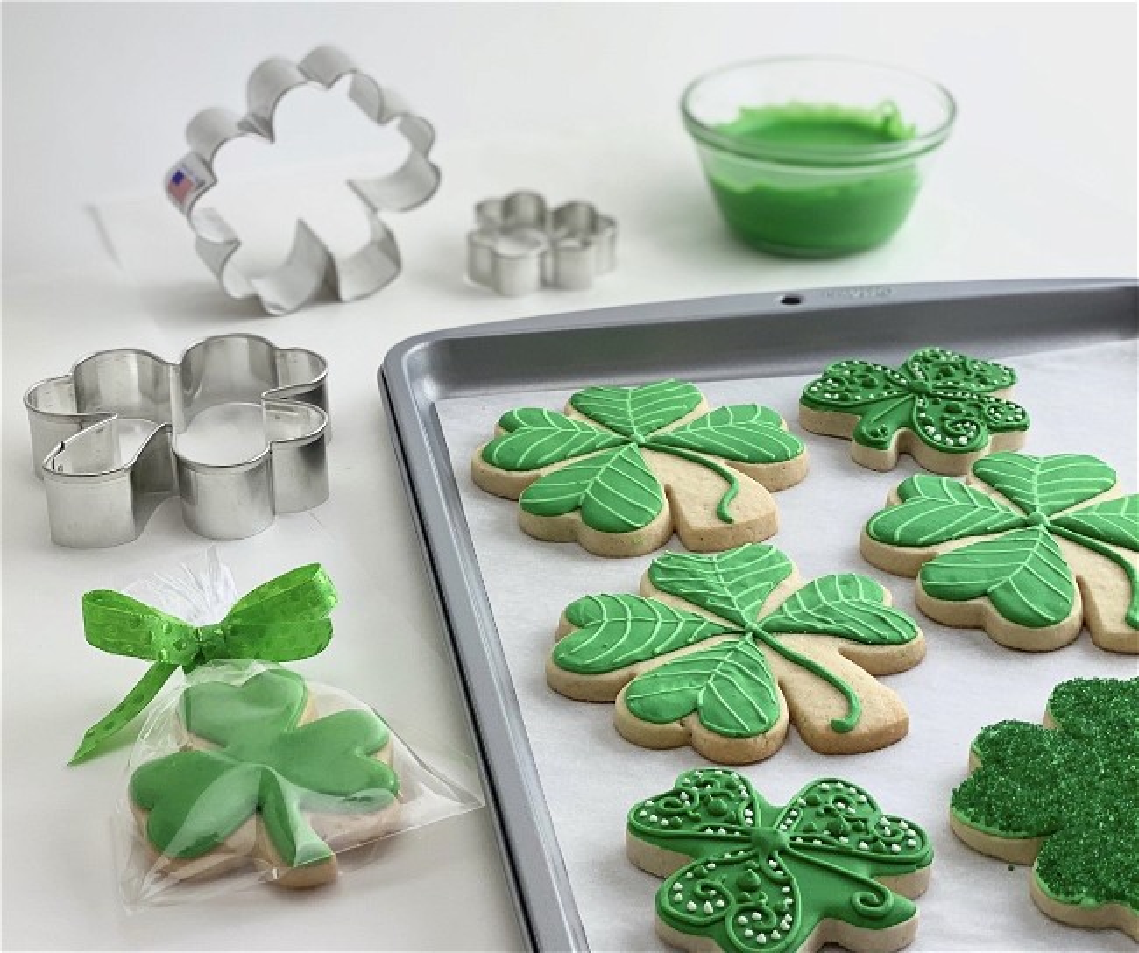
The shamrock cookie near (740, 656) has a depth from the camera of 0.730 m.
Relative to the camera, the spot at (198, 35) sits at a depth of 1.033 m.
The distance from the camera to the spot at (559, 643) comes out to 0.734 m.
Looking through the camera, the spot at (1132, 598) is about 0.757 m away.
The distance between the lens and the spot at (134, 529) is 0.799 m.
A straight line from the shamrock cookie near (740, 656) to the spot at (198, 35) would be 0.411 m long.
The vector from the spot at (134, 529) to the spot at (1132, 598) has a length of 0.282 m.
